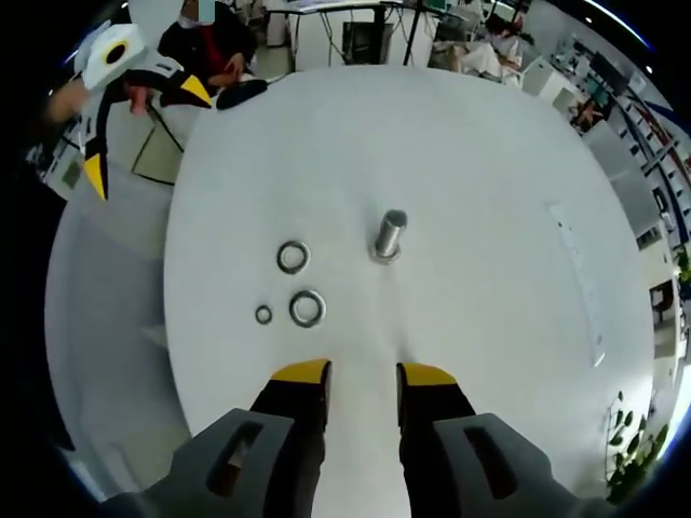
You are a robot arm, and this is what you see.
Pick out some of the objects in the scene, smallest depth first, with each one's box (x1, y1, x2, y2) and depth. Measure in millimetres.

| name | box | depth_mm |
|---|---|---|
| metal bolt | [370, 209, 407, 264] | 203 |
| metal ring | [255, 304, 272, 325] | 206 |
| metal ring | [289, 290, 326, 328] | 214 |

